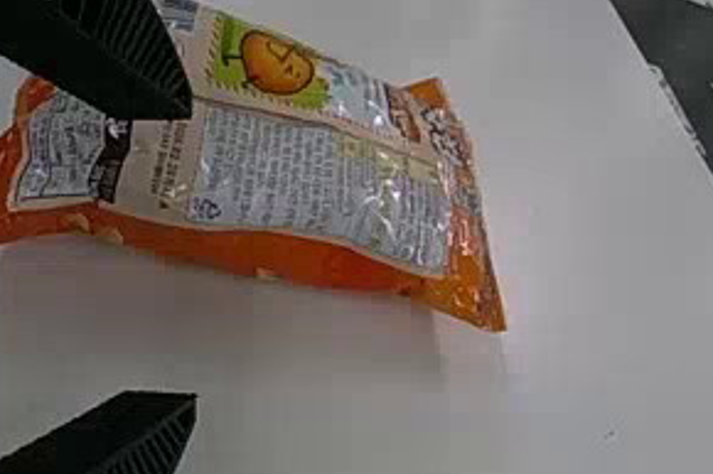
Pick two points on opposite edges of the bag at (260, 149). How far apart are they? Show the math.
True size: about 20.1 cm
Endpoints: (13, 115), (473, 179)
Apparent size = sqrt((473 - 13)^2 + (179 - 115)^2) = 464 px
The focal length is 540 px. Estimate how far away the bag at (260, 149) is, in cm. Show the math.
Depth = focal length * true size / apparent size = 540 * 20.1 / 464 = 23.4 cm
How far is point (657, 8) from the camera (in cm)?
281.8
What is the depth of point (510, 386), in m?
0.274
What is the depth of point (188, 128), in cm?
20.4
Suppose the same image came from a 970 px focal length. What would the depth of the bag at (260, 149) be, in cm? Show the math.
Depth = focal length * true size / apparent size = 970 * 20.1 / 464 = 42.0 cm
